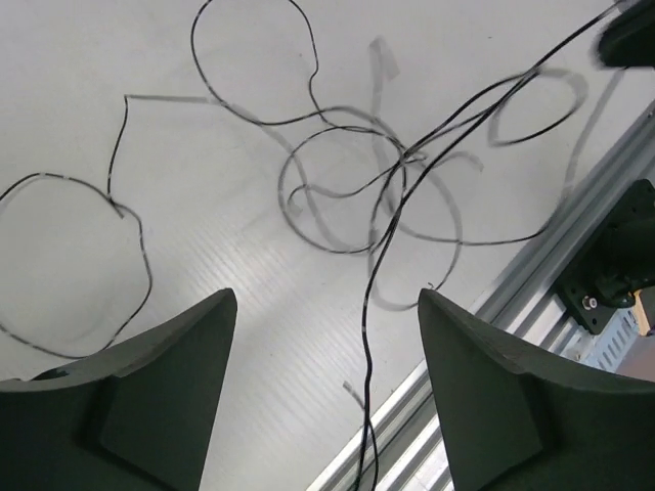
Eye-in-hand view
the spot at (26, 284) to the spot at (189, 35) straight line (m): 0.21
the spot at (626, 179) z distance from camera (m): 0.45
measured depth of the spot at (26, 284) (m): 0.25
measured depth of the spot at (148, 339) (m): 0.10
